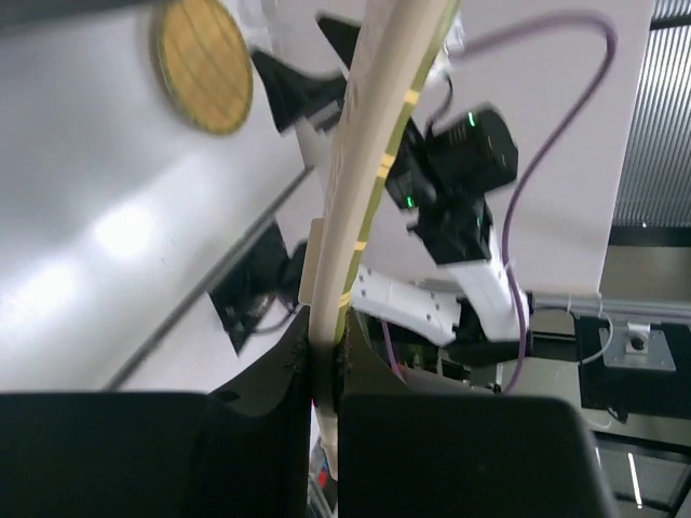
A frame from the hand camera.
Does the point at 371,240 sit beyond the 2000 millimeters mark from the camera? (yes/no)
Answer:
no
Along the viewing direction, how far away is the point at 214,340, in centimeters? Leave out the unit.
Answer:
59.3
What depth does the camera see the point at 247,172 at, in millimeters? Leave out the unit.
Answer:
660
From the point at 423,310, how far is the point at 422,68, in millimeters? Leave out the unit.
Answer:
551
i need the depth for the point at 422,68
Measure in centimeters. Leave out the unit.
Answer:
7.2
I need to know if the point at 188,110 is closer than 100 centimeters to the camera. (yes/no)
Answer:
yes
